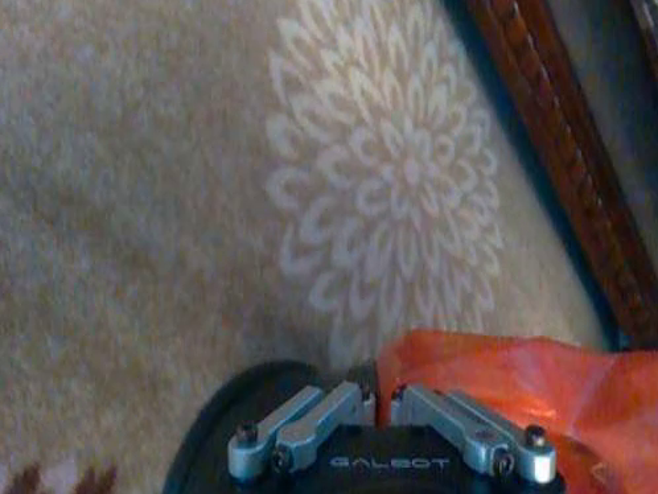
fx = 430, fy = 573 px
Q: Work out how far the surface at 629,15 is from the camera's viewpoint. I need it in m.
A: 0.477 metres, roughly.
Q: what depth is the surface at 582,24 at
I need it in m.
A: About 0.508 metres from the camera.
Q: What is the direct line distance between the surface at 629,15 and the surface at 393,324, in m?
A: Straight line: 0.396 metres.
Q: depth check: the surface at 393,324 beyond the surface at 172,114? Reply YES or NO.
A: YES
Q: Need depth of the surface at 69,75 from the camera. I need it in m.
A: It's roughly 0.331 metres from the lens.
